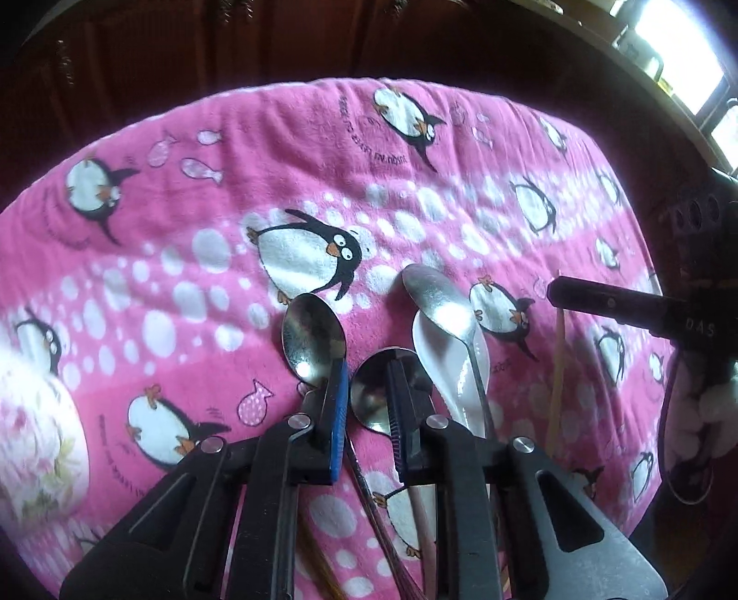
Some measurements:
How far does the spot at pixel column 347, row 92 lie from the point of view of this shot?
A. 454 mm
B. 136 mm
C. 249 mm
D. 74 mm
B
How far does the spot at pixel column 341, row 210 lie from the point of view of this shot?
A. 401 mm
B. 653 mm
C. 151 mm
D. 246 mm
C
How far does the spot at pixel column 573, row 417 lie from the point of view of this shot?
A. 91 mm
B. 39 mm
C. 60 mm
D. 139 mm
D
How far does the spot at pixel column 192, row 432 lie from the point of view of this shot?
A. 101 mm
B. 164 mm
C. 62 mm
A
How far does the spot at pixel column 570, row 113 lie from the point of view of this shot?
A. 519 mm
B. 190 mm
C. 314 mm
A
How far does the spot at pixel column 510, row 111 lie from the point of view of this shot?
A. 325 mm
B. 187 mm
B
